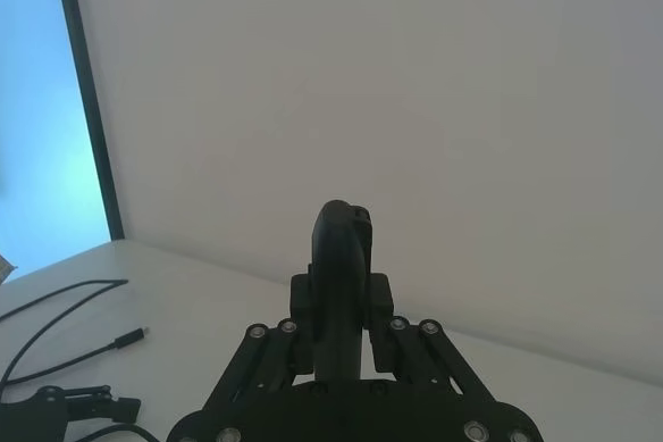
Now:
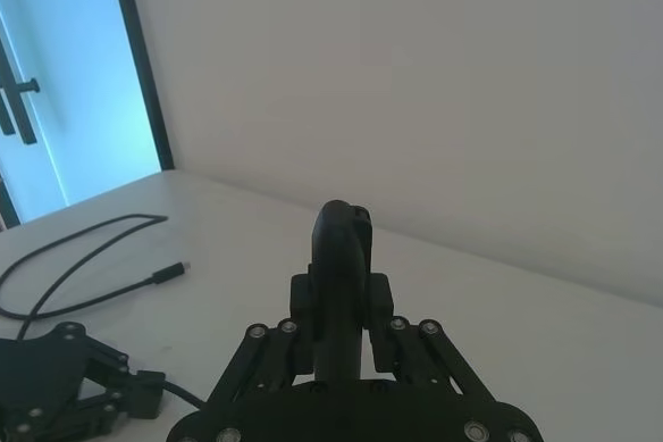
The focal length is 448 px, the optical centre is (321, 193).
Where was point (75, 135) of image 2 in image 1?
[16, 201]
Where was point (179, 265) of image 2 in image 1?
[140, 330]
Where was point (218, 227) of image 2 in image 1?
[172, 294]
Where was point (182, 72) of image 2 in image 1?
[137, 151]
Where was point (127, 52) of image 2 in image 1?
[80, 127]
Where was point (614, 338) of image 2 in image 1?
[493, 374]
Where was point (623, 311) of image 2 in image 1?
[501, 353]
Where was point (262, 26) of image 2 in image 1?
[214, 119]
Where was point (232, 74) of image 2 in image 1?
[185, 156]
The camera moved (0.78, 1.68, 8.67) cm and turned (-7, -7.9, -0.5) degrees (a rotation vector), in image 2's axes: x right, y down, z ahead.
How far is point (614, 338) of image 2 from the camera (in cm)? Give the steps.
Match in image 1: (493, 374)
Lens distortion: small
With the camera's turn undone = (493, 374) rotated by (7, 7.9, 0.5) degrees = (558, 324)
Shift in x = 558 − 614 = -56 px
Pixels from centre = 558 − 321 = 237 px
Depth = (focal length × move right − pixels from centre × move ahead) / shift = (448 × 0.78 − 237 × 8.67) / (-56) = (349.44 − 2054.79) / (-56) = -1705.35 / (-56) = 30.5 cm
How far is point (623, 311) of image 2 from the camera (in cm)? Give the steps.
Match in image 1: (501, 353)
Lens distortion: small
With the camera's turn undone = (501, 353) rotated by (7, 7.9, 0.5) degrees = (568, 304)
Shift in x = 568 − 623 = -55 px
Pixels from centre = 568 − 321 = 247 px
Depth = (focal length × move right − pixels from centre × move ahead) / shift = (448 × 0.78 − 247 × 8.67) / (-55) = (349.44 − 2141.49) / (-55) = -1792.05 / (-55) = 32.6 cm
